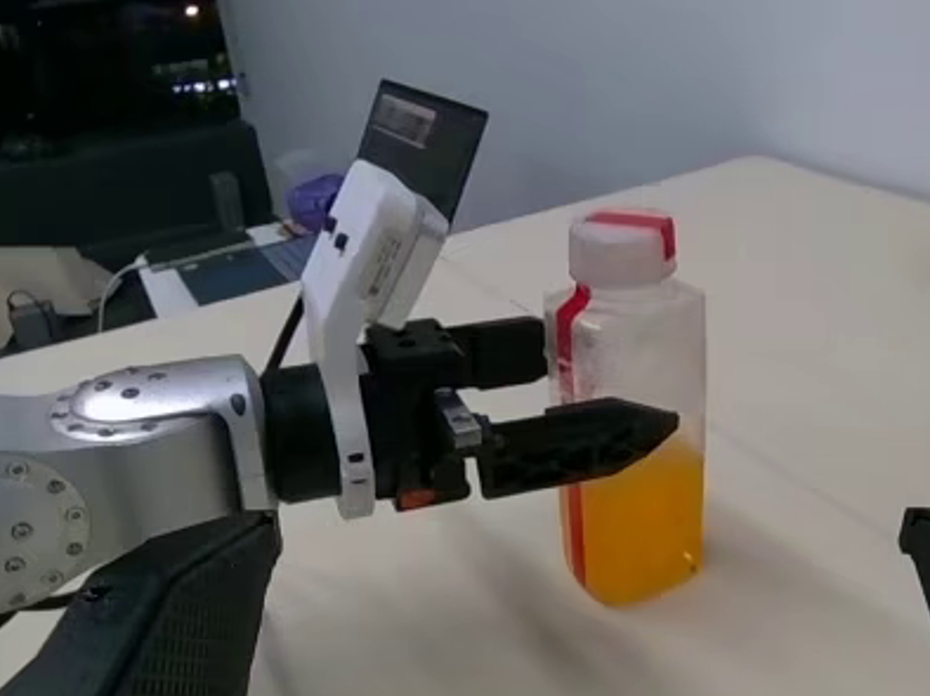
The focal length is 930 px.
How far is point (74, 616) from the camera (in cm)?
7.3
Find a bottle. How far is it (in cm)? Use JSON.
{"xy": [629, 326], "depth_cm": 32.8}
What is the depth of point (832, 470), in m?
0.446
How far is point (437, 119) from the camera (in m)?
0.951
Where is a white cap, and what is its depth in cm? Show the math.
Location: (617, 248)
Opposite edges: (570, 248), (673, 248)
Apparent span = 673 - 570 = 103 px
Real span ≈ 3.7 cm
Depth = focal length × real span / apparent span = 930 × 3.7 / 103 = 33.4 cm
